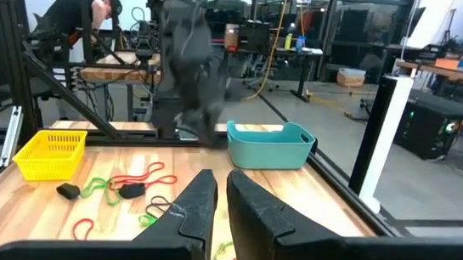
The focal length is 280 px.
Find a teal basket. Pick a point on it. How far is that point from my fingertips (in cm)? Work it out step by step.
Where the fingertips would meet: at (225, 183), depth: about 10.9 cm
Teal basket: at (276, 149), depth: about 57.1 cm
Ahead = object depth - fingertip depth = 57.1 - 10.9 = 46.2 cm
Right of the fingertips: about 15.1 cm
Down from the fingertips: about 1.1 cm
Total distance = sqrt(ahead^2 + right^2 + down^2) = sqrt(46.2^2 + 15.1^2 + 1.1^2) = 48.6 cm
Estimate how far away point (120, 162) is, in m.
0.601
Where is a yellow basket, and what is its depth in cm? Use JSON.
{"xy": [51, 167], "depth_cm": 50.9}
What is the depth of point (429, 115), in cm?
219.5
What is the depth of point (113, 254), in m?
0.034
